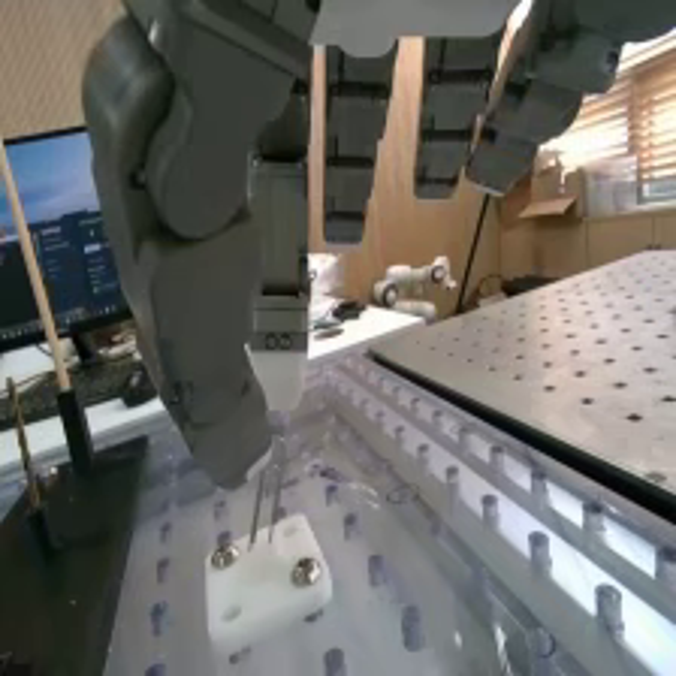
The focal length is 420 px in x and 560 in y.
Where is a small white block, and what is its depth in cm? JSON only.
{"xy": [255, 599], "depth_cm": 13.2}
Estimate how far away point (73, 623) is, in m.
0.14
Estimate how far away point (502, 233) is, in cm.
332.5
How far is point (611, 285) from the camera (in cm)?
41.8
